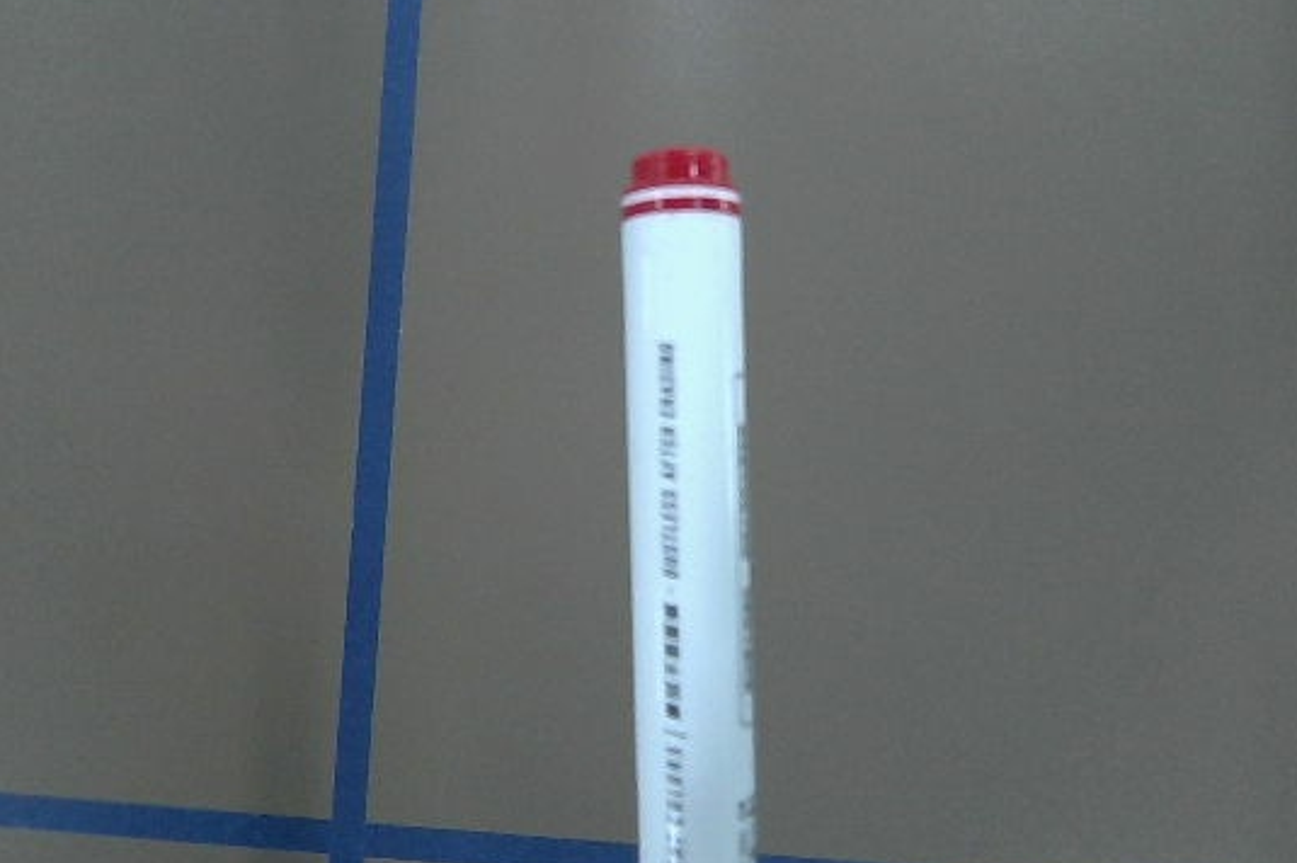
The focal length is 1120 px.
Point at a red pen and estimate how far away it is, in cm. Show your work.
Pixel: (682, 532)
Endpoints: (631, 560), (747, 557)
Apparent span = √((747 - 631)² + (560 - 557)²) = 116 px
Physical span ≈ 1.3 cm
Depth = focal length × physical span / apparent span = 1120 × 1.3 / 116 = 12.6 cm
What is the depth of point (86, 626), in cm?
33.4
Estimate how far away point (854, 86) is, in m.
0.33
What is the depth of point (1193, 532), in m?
0.32
